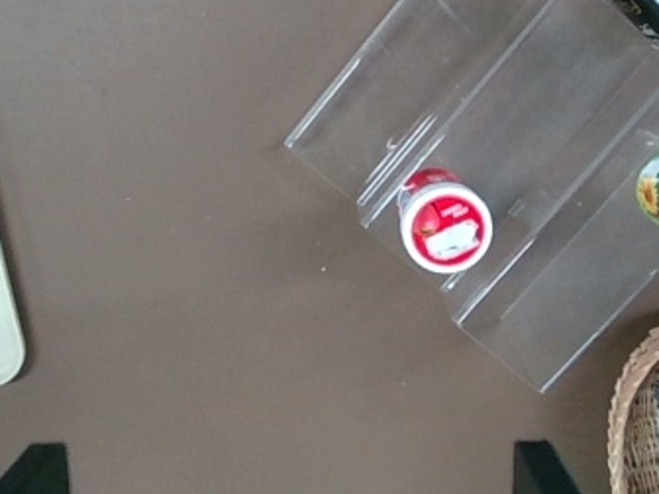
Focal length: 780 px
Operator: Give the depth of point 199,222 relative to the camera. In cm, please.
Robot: Roughly 63.5 centimetres.
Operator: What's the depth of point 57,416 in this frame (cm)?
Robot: I'd say 68.6 centimetres.
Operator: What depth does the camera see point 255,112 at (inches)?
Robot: Around 24.0 inches.
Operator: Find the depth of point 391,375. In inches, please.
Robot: Approximately 26.1 inches.
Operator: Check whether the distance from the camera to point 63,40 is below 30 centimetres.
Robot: no
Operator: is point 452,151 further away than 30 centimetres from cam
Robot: yes
